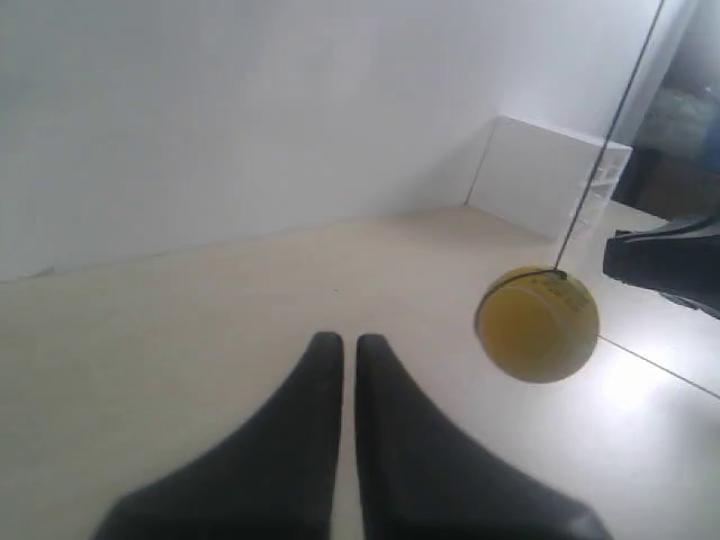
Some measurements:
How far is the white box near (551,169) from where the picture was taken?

Maybe 123.9 cm.

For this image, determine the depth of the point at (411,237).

That's 101.3 cm.

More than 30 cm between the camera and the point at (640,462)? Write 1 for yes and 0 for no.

1

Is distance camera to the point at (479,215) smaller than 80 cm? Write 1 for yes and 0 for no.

0

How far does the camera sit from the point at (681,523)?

It's roughly 48.0 cm from the lens.

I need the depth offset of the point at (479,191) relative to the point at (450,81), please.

The point at (479,191) is 29.4 cm farther back.

